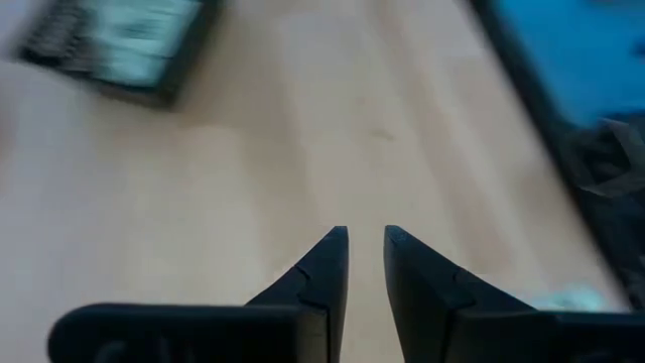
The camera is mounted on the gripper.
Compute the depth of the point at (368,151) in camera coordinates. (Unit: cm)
Roughly 25.8cm.
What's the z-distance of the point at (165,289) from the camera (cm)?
Estimated at 22.7cm.
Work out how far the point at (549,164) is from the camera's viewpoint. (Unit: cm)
It's roughly 25.0cm from the lens.
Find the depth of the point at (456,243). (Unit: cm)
It's roughly 23.2cm from the lens.
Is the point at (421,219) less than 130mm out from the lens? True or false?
false
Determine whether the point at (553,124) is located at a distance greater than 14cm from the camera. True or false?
true
